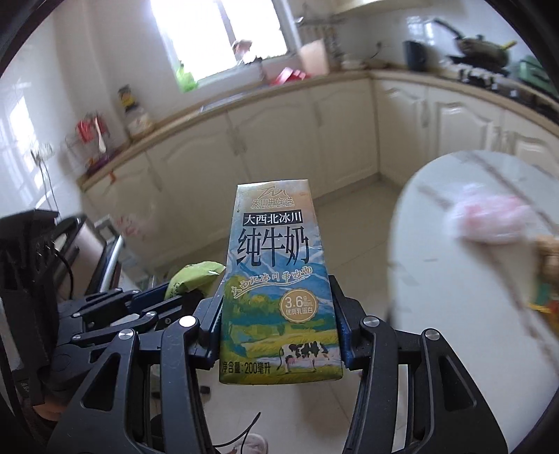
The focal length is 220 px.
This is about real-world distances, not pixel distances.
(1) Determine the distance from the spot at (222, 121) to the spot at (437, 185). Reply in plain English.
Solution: A straight line from the spot at (222, 121) to the spot at (437, 185) would be 90.8 cm long.
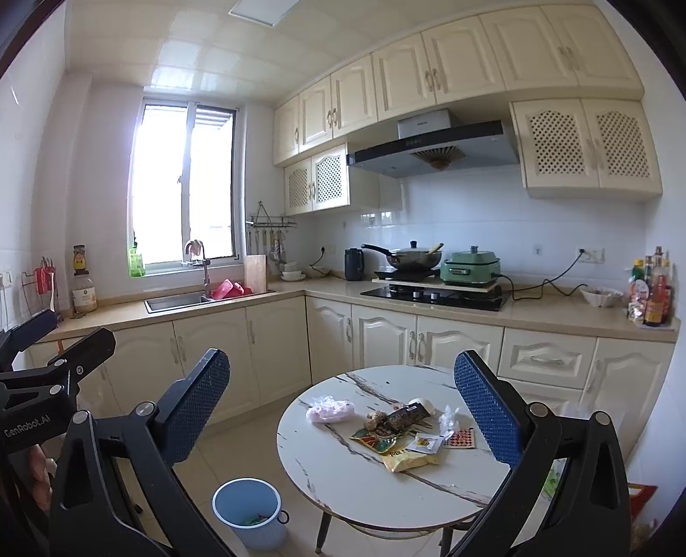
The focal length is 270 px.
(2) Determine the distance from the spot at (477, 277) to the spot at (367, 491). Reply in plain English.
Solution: A straight line from the spot at (477, 277) to the spot at (367, 491) would be 96.6 cm long.
